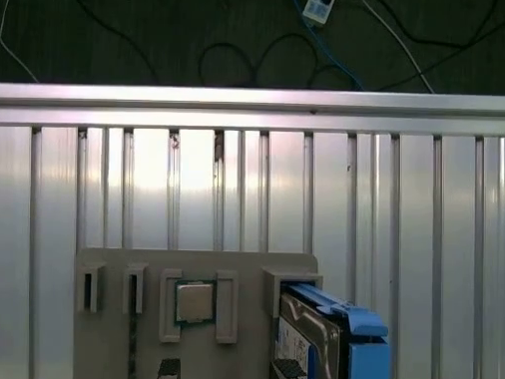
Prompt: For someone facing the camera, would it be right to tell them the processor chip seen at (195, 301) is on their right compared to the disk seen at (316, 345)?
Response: yes

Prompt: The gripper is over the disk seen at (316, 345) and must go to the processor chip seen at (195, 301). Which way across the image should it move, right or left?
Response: left

